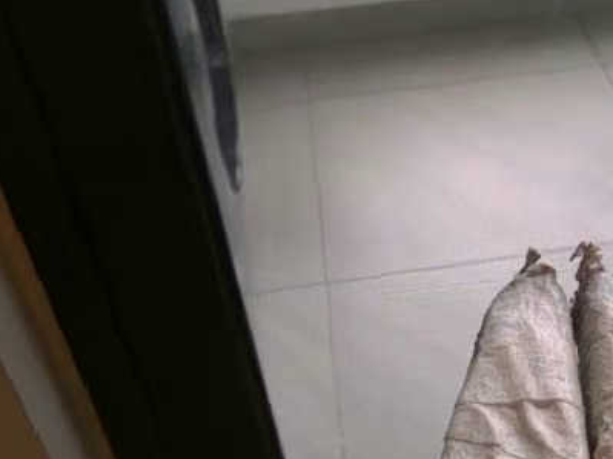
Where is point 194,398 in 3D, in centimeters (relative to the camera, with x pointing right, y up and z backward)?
(-8.0, -12.5, -74.6)

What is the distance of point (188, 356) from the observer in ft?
2.362

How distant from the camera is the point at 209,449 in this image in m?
0.780

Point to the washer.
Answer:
[197,19]

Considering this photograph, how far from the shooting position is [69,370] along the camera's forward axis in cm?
70.0

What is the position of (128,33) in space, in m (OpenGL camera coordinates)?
(-0.092, 0.103, -0.576)

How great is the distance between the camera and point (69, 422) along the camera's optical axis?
69.2cm

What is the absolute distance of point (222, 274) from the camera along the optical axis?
67.6 cm

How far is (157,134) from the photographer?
612 mm

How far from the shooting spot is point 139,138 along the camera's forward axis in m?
0.615

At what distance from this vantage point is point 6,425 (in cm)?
60.4
